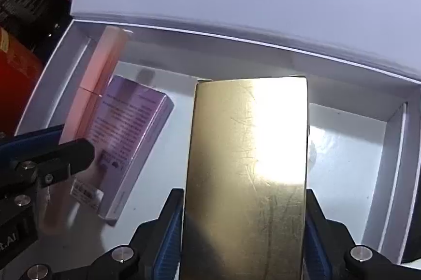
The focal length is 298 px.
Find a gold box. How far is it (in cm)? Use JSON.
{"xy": [248, 199], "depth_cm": 9.5}
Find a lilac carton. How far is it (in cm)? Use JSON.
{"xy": [132, 136], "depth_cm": 17.7}
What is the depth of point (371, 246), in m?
0.132
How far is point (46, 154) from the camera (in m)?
0.122
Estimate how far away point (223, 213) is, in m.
0.095
